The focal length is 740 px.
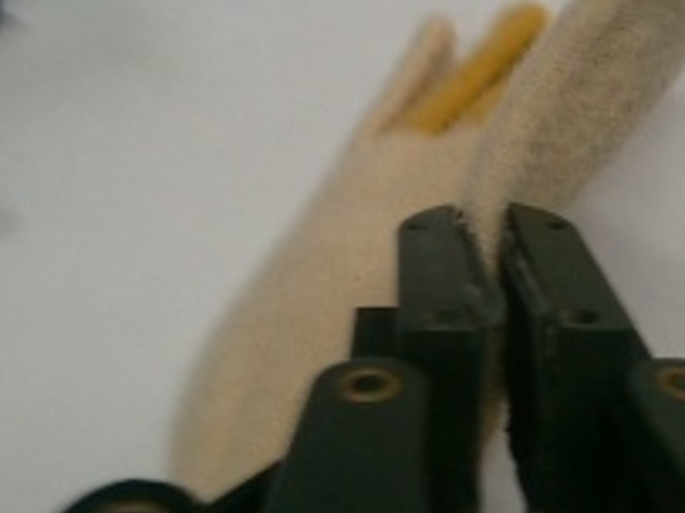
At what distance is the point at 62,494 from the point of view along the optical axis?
17.3cm

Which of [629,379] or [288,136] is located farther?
[288,136]

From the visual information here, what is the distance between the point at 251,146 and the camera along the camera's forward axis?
0.21 m

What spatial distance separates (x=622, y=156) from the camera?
0.18m

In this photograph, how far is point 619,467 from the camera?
0.07 m

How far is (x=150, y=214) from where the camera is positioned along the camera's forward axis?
0.684ft

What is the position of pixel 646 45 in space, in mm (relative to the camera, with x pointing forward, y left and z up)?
(144, -63, 44)

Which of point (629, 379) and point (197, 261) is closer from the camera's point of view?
point (629, 379)

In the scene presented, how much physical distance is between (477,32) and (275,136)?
6.7 cm

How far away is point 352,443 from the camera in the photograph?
0.06m

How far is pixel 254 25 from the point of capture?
23.6 centimetres

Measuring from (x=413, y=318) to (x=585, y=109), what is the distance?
8.2 cm

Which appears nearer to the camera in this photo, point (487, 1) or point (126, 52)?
point (487, 1)

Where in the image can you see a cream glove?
[403, 234]

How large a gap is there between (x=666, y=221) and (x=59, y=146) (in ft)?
0.57

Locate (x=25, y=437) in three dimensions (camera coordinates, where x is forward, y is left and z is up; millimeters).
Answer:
(183, 74, -42)

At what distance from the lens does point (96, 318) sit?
0.641ft

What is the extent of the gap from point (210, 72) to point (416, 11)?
0.218ft
